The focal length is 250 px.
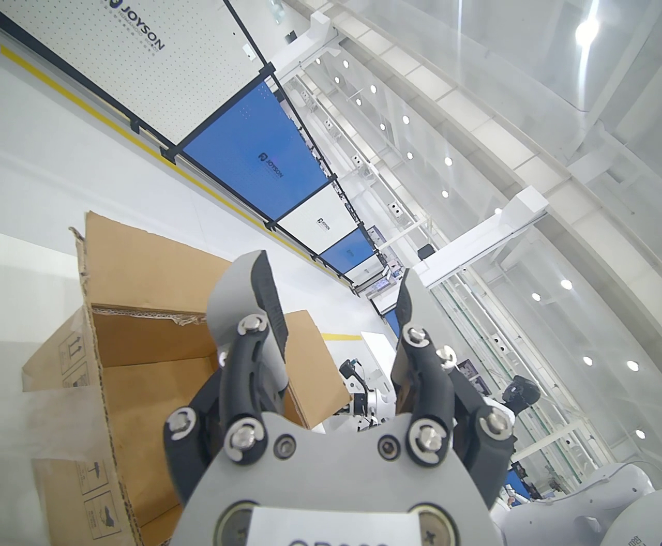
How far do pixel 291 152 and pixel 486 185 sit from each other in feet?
15.002

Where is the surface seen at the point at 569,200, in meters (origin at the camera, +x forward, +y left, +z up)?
(4.016, -3.985, 1.252)

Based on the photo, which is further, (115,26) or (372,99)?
(372,99)

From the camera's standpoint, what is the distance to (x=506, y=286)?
22.026 ft

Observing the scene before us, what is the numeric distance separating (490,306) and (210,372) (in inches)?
315.26

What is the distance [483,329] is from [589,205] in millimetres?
4203

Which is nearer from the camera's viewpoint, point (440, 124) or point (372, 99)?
point (440, 124)

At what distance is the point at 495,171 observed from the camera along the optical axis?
16.834 feet

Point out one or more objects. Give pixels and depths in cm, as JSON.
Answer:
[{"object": "ceiling", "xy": [517, 129], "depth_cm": 451.2}]

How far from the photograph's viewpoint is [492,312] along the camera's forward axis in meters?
6.854

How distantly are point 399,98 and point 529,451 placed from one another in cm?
910.2

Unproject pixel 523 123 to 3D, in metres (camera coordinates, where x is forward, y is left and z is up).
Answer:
(4.454, -3.513, 2.851)

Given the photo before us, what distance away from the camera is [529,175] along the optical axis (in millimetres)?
4347

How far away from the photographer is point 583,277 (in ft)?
14.668

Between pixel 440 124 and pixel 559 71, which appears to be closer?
pixel 559 71

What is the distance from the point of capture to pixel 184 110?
6.154 feet

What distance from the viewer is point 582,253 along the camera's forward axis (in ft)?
14.001

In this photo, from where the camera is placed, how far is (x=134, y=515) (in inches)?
10.92
